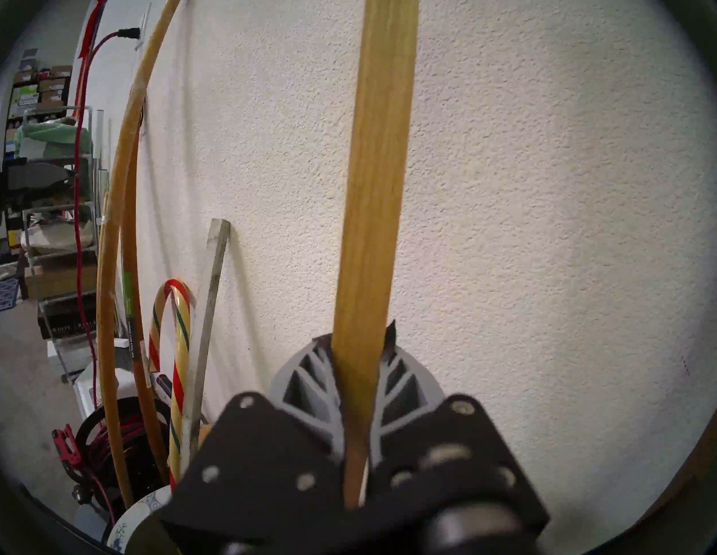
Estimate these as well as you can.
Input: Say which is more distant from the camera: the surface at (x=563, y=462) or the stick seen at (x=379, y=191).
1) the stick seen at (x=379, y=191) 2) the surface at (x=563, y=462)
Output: 2
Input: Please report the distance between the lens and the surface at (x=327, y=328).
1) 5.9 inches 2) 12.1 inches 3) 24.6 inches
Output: 2
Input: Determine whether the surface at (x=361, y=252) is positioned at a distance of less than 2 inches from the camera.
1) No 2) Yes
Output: 1
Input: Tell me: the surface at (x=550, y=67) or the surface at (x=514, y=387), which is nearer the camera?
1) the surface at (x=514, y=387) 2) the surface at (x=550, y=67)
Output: 2
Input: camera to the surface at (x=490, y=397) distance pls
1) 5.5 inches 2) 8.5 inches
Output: 2
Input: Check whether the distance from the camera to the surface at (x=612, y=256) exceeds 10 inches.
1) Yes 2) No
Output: 2
